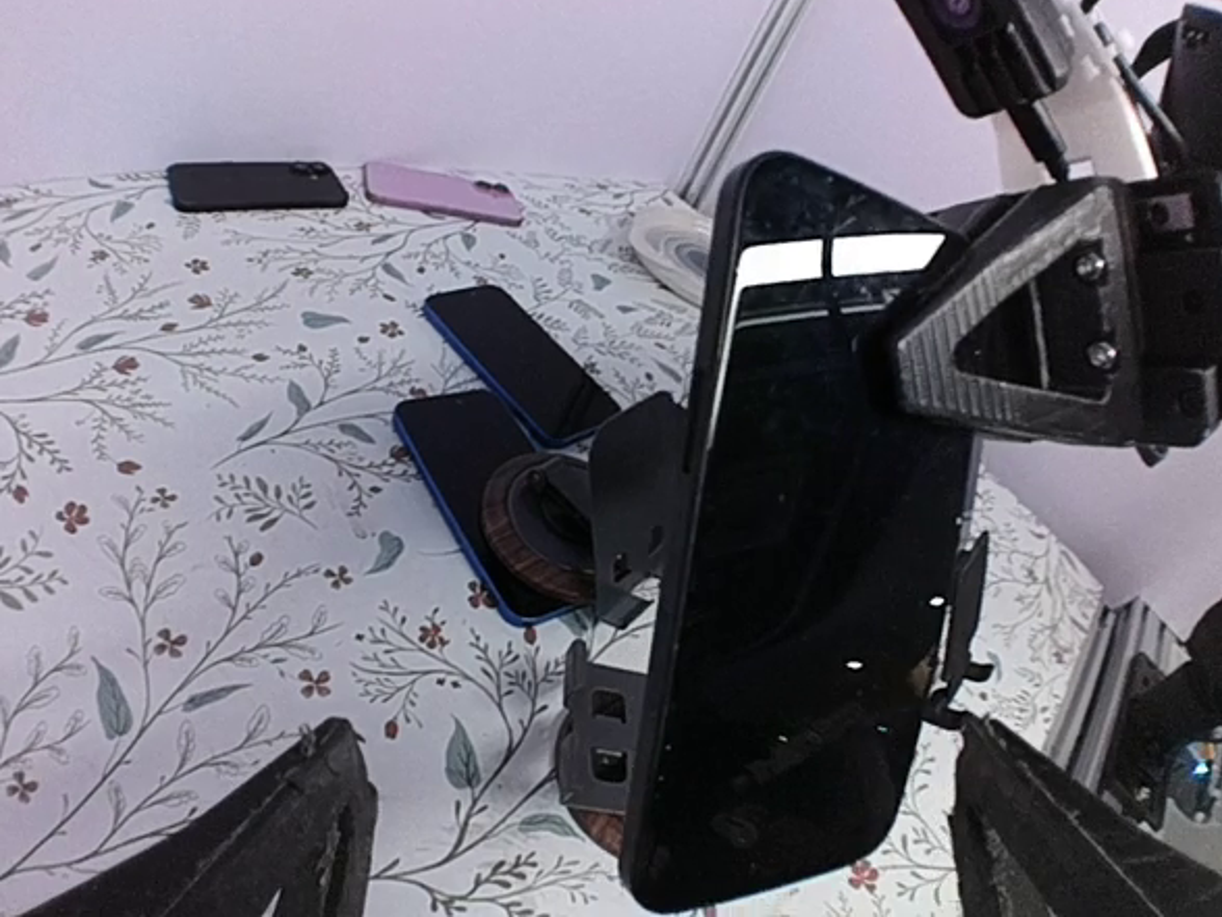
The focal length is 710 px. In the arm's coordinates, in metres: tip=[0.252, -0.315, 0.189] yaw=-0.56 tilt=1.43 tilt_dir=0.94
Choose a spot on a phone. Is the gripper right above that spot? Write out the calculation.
Phone: at (555, 398)
Spot straight below the gripper: below the picture
Error right in the picture: about 0.008 m
Error up in the picture: about 0.318 m
Picture right, in the arm's axes = (cos(yaw), sin(yaw)) = (cos(-0.56), sin(-0.56)) = (0.847, -0.531)
Picture up, in the arm's axes = (-sin(yaw), cos(yaw)) = (0.531, 0.847)
Move = error right * picture right + error up * picture up = 0.008 * (0.847, -0.531) + 0.318 * (0.531, 0.847) = (0.176, 0.265) m
Goal = tip + move = (0.252, -0.315) + (0.176, 0.265) = (0.428, -0.050) m
Distance to move = sqrt(0.176^2 + 0.265^2) = 0.318 m
Lined up (within 0.02 m)? 0.318 >= 0.02, so no
